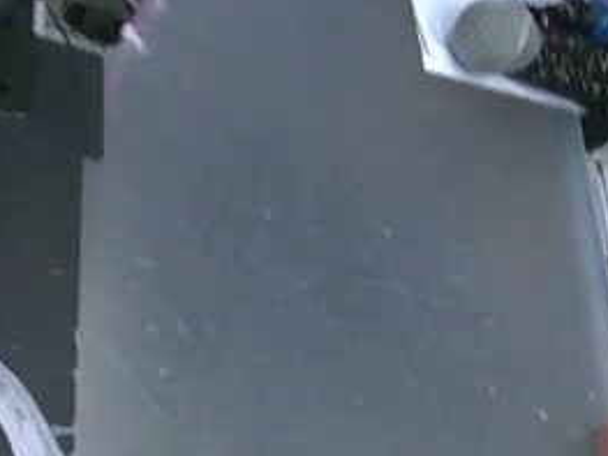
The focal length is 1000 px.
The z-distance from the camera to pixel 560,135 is 76 cm.
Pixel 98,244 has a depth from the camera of 49 cm.
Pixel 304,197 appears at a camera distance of 58 cm.
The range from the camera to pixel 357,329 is 57 cm.
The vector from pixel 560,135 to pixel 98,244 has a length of 40 cm.
